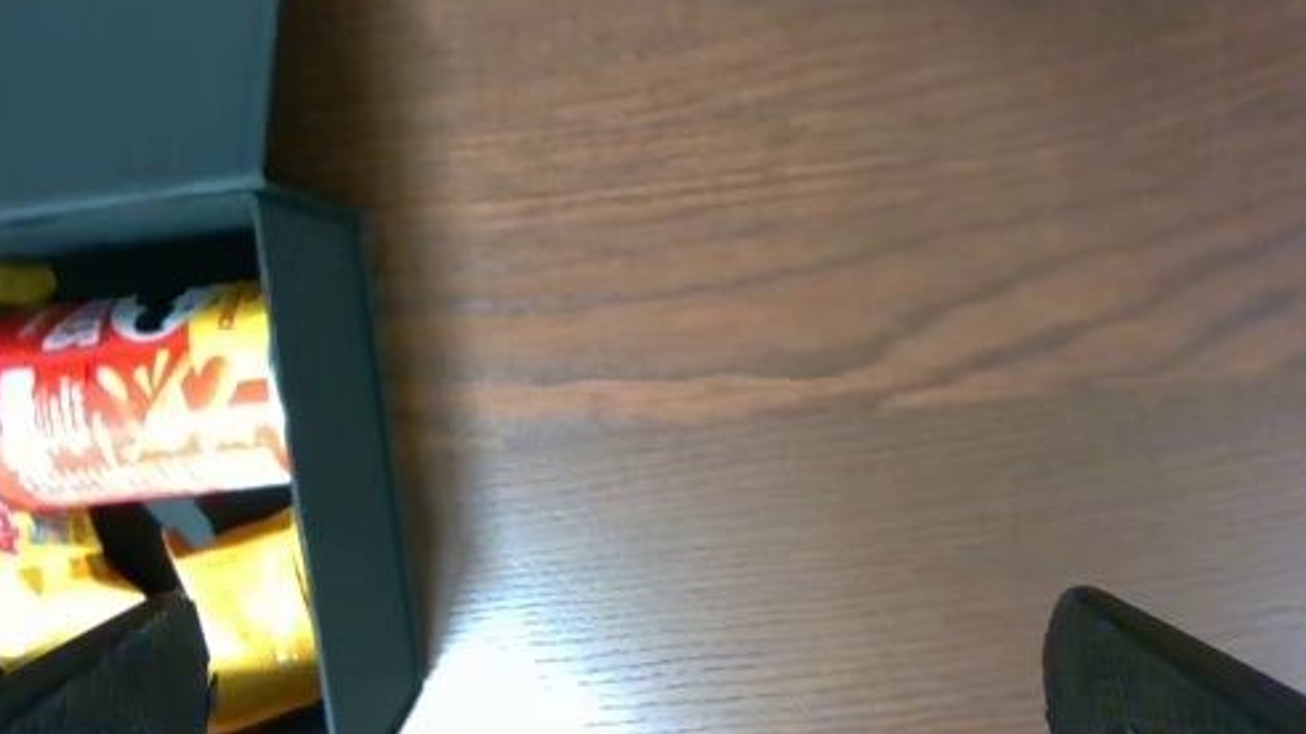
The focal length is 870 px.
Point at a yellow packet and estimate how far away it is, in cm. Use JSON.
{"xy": [243, 573], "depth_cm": 26.3}
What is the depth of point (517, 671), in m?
0.319
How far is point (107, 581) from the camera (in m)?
0.278
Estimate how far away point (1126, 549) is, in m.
0.312
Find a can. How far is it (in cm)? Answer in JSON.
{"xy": [121, 410], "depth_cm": 22.8}
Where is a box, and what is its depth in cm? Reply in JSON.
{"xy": [25, 11], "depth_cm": 25.2}
